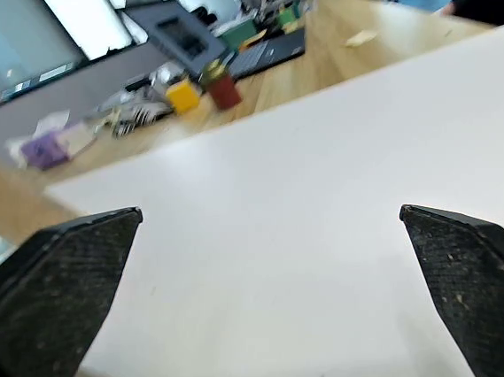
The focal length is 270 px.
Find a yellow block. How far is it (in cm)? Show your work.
Location: (182, 94)
Edges: (172, 104), (194, 88)
Size in the image = sqrt((194 - 172)^2 + (104 - 88)^2) = 27 px
Actual size ≈ 5.9 cm
Depth = focal length * actual size / size in the image = 270 * 5.9 / 27 = 59.0 cm
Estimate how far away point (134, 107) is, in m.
0.643
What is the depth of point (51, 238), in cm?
6.2
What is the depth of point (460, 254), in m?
0.070
